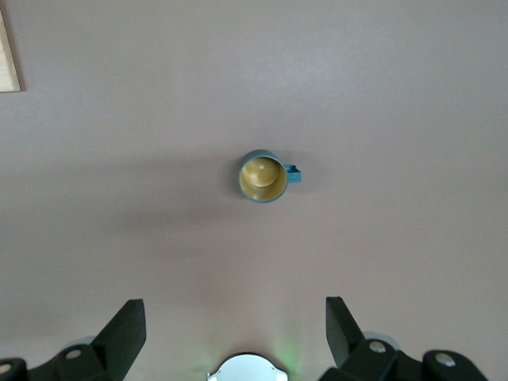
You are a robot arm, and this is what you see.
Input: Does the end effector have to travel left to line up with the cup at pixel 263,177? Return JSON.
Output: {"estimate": false}
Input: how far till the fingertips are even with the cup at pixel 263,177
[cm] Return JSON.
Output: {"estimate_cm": 41.9}
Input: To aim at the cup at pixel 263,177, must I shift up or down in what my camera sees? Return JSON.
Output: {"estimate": "up"}
